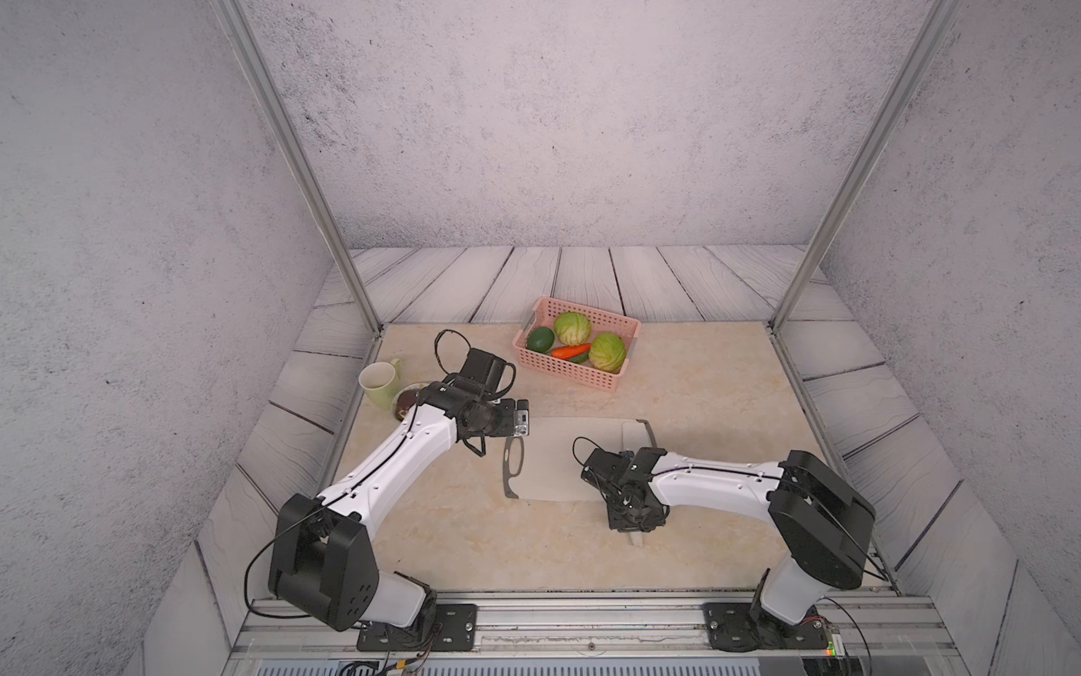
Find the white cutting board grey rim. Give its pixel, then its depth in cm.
(562, 445), 75.0 cm
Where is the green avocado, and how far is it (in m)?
(540, 338), 1.144 m
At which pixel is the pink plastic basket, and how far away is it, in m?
(546, 310), 1.221 m
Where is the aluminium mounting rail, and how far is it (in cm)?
(561, 634), 74.2 cm
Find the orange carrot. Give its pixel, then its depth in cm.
(563, 354), 112.9 cm
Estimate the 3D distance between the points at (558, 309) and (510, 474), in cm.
48.8
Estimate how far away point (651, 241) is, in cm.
106.6
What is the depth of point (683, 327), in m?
1.24
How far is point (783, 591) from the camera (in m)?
0.59
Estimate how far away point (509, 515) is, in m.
0.88
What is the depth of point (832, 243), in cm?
103.2
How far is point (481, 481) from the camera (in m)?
0.93
